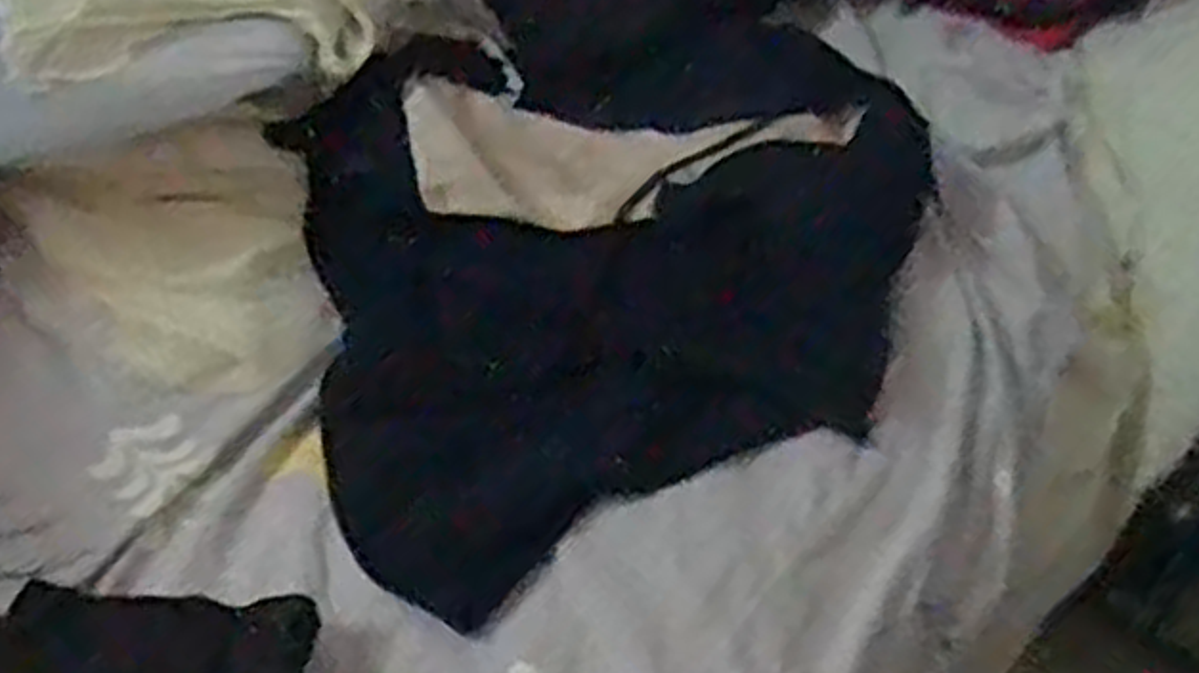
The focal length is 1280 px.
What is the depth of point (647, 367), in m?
0.71
